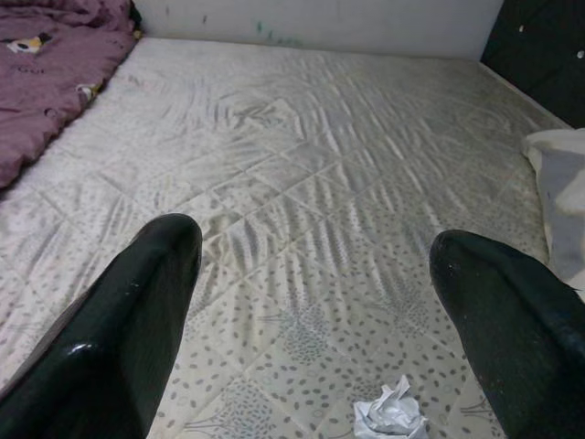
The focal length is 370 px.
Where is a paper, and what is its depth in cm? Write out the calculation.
Position in the image: (393, 416)
Opposite edges: (354, 407), (418, 407)
Apparent size = 418 - 354 = 64 px
Physical size: about 6.4 cm
Depth = focal length * physical size / apparent size = 370 * 6.4 / 64 = 37.0 cm
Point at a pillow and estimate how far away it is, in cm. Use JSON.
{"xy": [555, 151], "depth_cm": 72.1}
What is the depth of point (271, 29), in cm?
125.6
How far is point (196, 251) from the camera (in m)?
0.100
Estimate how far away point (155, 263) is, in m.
0.073
